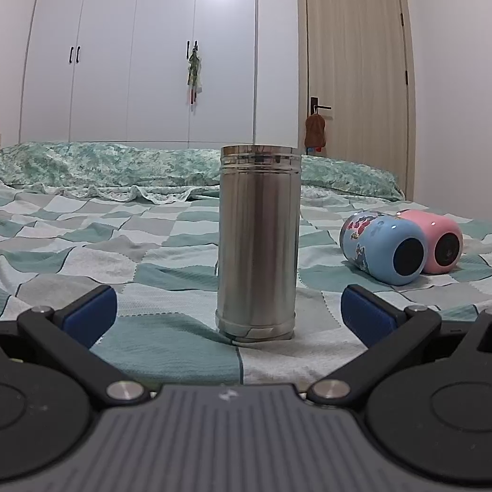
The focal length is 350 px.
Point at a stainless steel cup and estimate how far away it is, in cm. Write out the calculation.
Location: (258, 225)
Edges: (255, 341), (261, 145)
Size in pixels = √((261 - 255)² + (341 - 145)²) = 196 px
Actual size ≈ 14.6 cm
Depth = focal length · actual size / size in pixels = 350 · 14.6 / 196 = 26.1 cm
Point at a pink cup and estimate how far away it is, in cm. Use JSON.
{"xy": [442, 232], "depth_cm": 40.3}
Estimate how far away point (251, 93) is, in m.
2.329
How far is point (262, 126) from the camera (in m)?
2.357
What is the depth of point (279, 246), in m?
0.255
